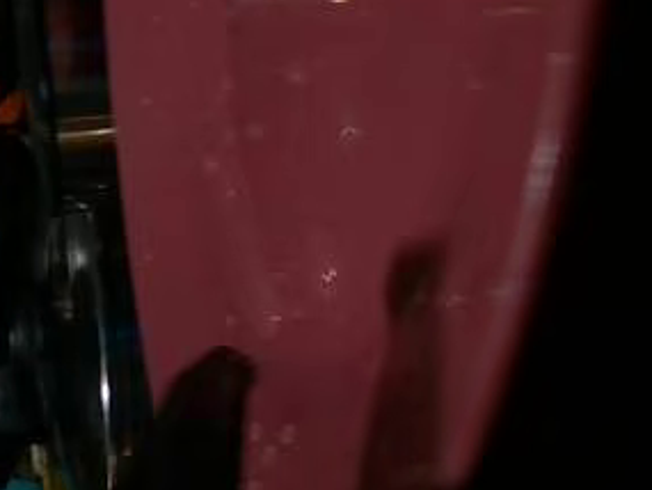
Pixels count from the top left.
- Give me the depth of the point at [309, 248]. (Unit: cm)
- ~18.2 cm.
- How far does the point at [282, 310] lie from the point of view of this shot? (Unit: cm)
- ~19.2 cm.
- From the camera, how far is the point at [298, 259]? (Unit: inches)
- ~7.3 in.
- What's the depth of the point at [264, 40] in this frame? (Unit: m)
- ~0.193 m.
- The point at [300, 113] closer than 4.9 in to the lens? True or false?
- False.
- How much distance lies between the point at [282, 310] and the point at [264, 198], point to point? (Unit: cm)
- ~2.4 cm.
